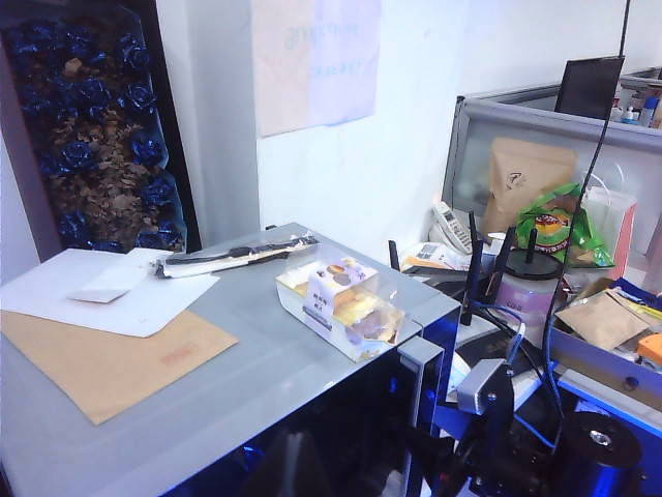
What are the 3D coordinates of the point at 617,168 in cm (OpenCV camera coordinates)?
(64.3, -18.9, 109.6)

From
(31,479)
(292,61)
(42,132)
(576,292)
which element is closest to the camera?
(31,479)

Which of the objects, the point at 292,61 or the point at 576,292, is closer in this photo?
the point at 292,61

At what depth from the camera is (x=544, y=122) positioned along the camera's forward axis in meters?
1.180

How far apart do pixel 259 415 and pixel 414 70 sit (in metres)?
0.837

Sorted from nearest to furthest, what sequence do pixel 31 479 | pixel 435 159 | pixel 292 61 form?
pixel 31 479
pixel 292 61
pixel 435 159

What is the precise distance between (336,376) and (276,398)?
0.195 feet

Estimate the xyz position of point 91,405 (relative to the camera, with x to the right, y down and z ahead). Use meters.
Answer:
(-0.203, 0.127, 0.386)

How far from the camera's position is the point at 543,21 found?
5.242 ft

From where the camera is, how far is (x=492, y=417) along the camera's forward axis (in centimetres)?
44.9

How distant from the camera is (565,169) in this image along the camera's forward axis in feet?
3.536

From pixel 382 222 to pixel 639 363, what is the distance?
1.893 feet

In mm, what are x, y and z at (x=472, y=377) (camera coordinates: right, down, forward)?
(126, 122, 449)

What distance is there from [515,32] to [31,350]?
5.127 ft

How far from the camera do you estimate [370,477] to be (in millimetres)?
541

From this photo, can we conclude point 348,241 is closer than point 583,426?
No

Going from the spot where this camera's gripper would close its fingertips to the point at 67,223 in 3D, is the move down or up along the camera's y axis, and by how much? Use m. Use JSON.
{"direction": "up", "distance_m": 0.076}

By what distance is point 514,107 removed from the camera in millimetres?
1240

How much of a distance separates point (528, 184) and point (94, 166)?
0.922 m

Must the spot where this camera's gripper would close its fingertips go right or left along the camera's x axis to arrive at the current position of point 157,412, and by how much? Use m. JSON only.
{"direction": "left", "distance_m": 0.139}

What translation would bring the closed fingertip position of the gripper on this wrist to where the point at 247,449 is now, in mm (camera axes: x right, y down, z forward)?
(-63, 118, 273)

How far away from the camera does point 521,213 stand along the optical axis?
3.583 ft

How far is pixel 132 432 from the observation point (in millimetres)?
365

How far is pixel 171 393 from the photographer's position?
40.3 cm

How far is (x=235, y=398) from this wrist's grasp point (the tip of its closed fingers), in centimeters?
33.1

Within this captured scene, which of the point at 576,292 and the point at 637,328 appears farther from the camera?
the point at 576,292

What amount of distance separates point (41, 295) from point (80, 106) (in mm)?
301
